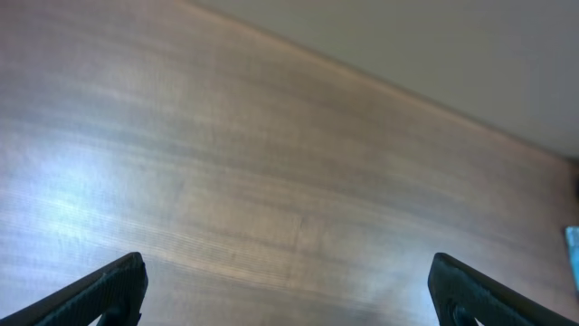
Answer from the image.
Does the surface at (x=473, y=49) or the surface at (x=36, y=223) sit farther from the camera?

surface at (x=473, y=49)

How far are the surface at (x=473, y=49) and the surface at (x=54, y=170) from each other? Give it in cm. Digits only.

57.9

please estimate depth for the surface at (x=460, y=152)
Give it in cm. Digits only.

54.8

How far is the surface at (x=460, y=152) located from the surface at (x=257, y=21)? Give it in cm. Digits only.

43.5

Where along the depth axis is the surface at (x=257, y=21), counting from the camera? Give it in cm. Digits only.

47.5

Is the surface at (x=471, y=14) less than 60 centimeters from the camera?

Yes.

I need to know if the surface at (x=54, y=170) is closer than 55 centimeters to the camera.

Yes.

